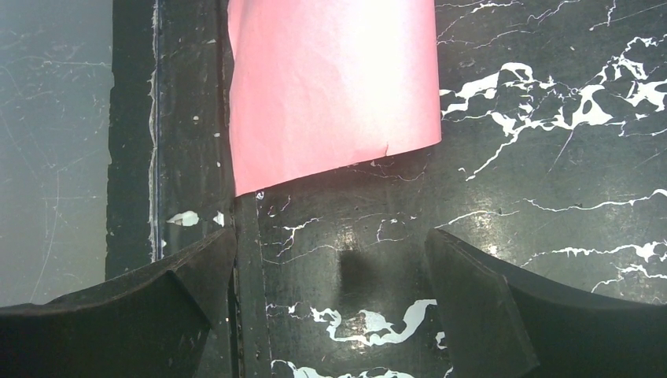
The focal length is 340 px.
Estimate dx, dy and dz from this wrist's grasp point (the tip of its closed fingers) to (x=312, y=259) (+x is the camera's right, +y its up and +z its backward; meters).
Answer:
(-0.014, -0.030, -0.100)

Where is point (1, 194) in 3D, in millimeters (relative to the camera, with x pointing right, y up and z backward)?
(-347, -2, -353)

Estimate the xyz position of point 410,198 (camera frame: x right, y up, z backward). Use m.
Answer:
(0.053, -0.004, -0.239)

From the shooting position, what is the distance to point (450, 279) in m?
0.118

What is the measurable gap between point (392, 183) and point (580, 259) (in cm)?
12.4

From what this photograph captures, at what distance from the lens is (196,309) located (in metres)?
0.107

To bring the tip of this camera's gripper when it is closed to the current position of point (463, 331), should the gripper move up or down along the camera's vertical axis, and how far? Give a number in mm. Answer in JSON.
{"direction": "down", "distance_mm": 24}

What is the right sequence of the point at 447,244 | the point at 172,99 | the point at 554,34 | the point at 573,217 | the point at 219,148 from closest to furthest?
the point at 447,244, the point at 573,217, the point at 554,34, the point at 219,148, the point at 172,99

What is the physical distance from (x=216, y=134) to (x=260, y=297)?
5.69 inches

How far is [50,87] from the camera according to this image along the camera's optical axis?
365 millimetres

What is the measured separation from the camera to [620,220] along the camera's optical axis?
7.97 inches

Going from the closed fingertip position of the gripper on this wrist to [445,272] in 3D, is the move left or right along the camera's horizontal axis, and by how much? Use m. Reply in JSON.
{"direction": "right", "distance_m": 0.042}

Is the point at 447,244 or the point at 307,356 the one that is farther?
the point at 307,356

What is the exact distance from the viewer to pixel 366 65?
0.192m

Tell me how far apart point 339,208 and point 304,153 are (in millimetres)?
54

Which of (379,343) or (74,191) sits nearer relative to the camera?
(379,343)

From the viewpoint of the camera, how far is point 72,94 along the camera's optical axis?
1.156 feet

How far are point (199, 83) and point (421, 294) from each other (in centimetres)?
26.4

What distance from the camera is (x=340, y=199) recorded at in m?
0.253

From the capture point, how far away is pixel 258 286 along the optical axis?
259 mm

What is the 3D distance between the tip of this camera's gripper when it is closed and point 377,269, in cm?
9.8

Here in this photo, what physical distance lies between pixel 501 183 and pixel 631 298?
9.5 centimetres

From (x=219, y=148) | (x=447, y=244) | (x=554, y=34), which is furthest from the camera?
(x=219, y=148)

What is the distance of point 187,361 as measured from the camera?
3.97 inches

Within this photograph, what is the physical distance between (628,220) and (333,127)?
0.606ft

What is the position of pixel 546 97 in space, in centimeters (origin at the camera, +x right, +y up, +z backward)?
(14.3, 6.4, -22.7)

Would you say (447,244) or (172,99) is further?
(172,99)
